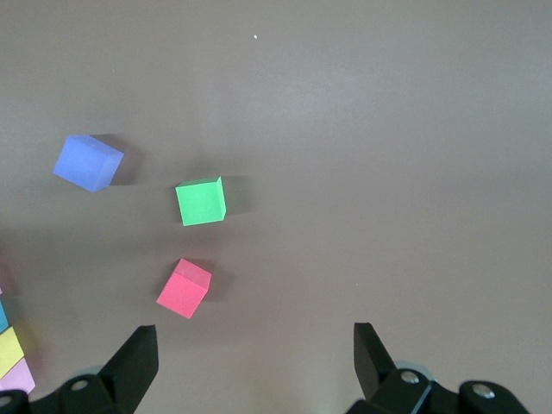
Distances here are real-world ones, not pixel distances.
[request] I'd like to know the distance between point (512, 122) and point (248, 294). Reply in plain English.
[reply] Roughly 54.6 cm.
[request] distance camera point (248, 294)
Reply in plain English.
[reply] Maybe 59.9 cm.
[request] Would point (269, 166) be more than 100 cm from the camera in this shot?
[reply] no
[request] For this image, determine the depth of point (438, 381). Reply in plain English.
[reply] Maybe 67.6 cm.
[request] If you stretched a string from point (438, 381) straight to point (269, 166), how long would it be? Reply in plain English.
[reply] I get 56.0 cm.
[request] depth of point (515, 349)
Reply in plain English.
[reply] That's 67.3 cm.
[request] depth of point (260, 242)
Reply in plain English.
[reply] 57.8 cm.
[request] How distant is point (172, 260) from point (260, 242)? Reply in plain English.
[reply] About 15.4 cm.
